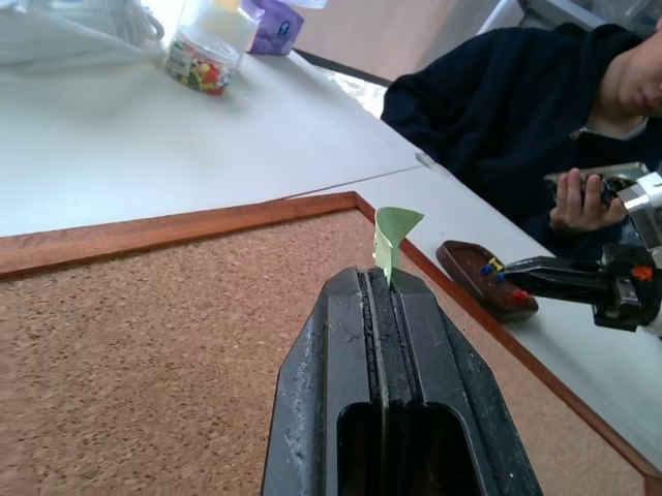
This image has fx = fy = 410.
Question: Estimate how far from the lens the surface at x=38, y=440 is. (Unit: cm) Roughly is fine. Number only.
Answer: 11

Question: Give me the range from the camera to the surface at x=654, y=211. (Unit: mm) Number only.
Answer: 302

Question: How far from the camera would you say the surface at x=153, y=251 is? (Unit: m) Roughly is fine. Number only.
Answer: 0.19

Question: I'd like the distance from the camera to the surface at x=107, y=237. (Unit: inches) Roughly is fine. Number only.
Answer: 7

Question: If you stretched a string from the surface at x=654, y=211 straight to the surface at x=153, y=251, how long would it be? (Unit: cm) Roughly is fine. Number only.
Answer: 35

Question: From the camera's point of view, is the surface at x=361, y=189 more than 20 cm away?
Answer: yes

